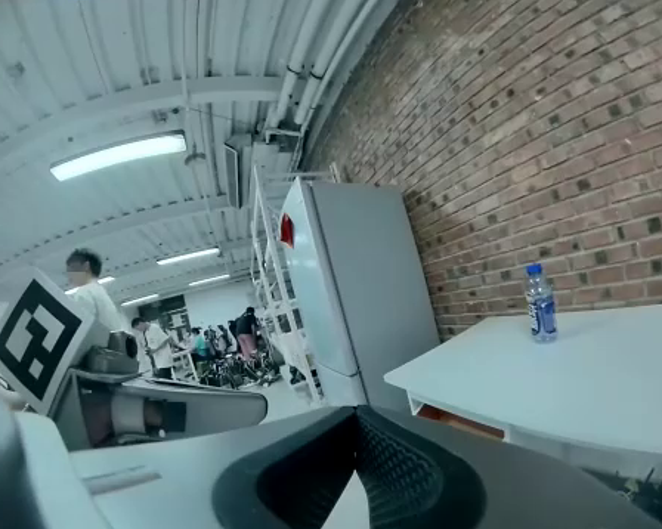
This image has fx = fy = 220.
Query: Looking at this photo, what's the depth of the point at (507, 117)? Report lengths in millimeters. Answer in a sentence.
Result: The camera is 614 mm from the point at (507, 117).
Query: Give me the depth of the point at (275, 374). Report lengths in millimeters. Answer in a sentence.
Result: I'd estimate 3095 mm.
Query: Can you tell how much farther the camera is from the point at (232, 161) than from the point at (334, 186)? Report lengths in millimeters. Tell me briefly.
Result: 1190 mm farther.
Query: Depth estimate for the point at (181, 423), please. Report lengths in millimeters. Tell me briefly.
Result: Roughly 103 mm.
